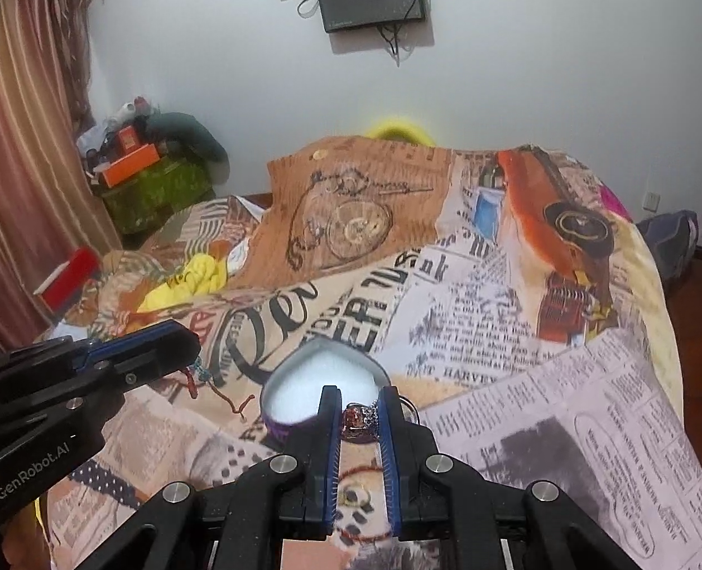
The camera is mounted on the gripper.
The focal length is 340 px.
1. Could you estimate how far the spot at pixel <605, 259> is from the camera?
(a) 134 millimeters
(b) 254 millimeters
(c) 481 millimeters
(c) 481 millimeters
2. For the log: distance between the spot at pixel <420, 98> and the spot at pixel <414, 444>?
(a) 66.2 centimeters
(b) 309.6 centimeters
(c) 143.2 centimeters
(c) 143.2 centimeters
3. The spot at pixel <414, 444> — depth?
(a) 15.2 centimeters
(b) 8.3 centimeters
(b) 8.3 centimeters
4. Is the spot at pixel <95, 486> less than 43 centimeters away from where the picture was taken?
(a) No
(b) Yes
(b) Yes
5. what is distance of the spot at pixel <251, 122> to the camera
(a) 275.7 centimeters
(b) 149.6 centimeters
(b) 149.6 centimeters
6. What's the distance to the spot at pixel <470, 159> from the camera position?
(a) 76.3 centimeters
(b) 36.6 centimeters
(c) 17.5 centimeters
(a) 76.3 centimeters
